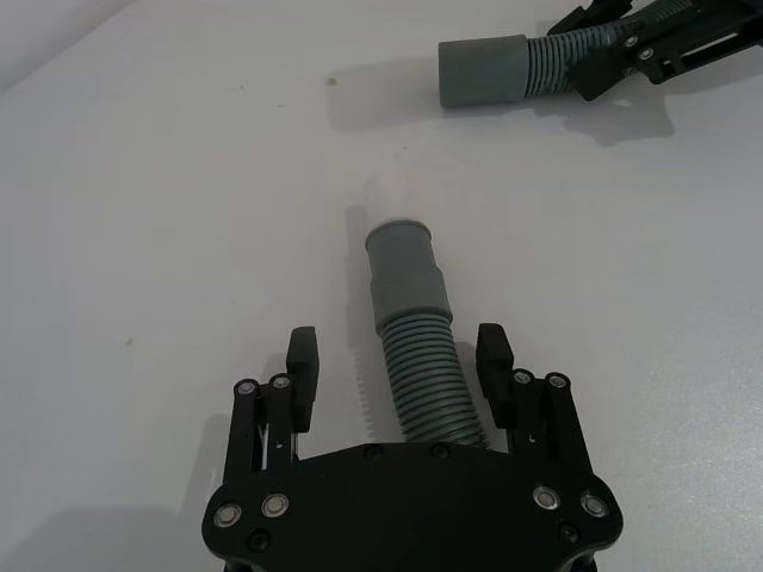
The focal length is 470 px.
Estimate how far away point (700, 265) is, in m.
0.196
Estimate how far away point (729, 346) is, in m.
0.181
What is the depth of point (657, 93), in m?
0.239
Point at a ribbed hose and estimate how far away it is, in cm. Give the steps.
Position in the image: (430, 393)
Opposite edges: (393, 397), (463, 375)
Apparent span = sqrt((463 - 393)^2 + (397 - 375)^2) = 73 px
True span ≈ 2.5 cm
Distance = focal length * true span / apparent span = 470 * 2.5 / 73 = 16.1 cm
